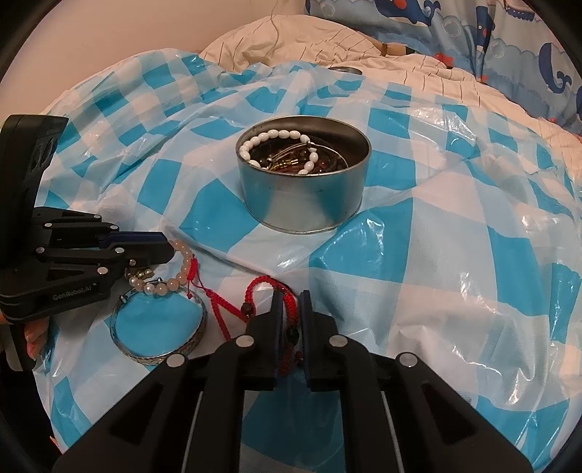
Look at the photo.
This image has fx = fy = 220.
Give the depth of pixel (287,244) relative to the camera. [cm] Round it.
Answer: about 14 centimetres
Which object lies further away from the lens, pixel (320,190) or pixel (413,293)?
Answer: pixel (320,190)
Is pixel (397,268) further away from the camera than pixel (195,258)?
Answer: no
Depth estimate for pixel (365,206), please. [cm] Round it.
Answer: about 17 centimetres
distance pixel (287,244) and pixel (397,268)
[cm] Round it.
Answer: about 7 centimetres
